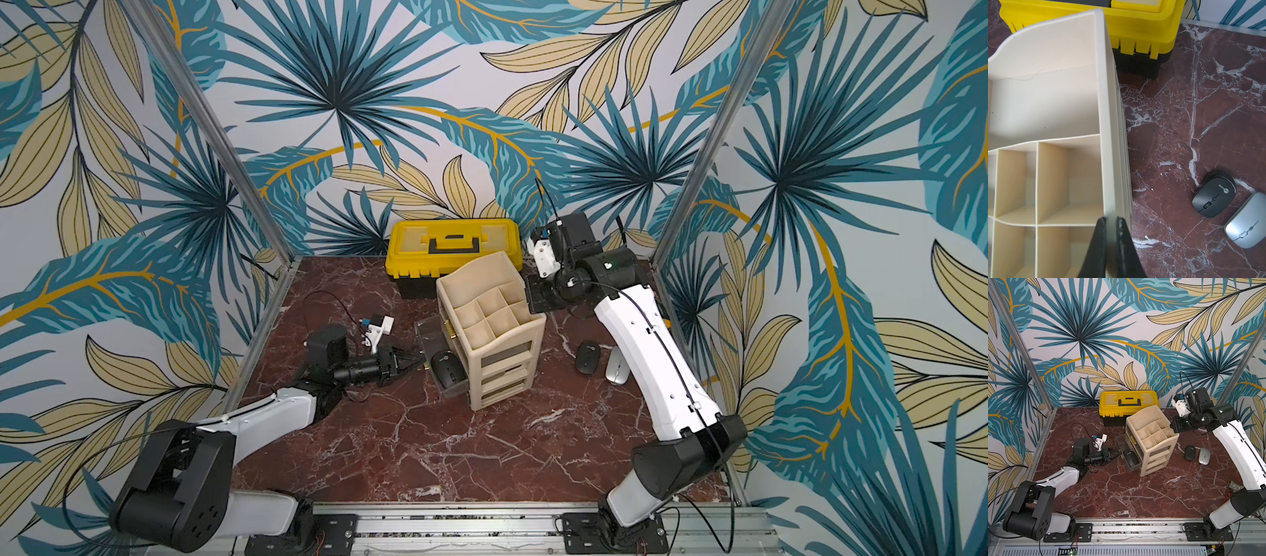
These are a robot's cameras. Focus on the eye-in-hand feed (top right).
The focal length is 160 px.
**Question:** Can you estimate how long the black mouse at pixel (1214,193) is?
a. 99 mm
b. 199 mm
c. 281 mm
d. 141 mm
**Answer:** a.

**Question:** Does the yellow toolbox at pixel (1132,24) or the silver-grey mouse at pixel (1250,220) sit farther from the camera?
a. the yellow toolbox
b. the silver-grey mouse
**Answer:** b.

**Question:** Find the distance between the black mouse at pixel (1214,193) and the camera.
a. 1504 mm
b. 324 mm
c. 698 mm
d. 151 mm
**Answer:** b.

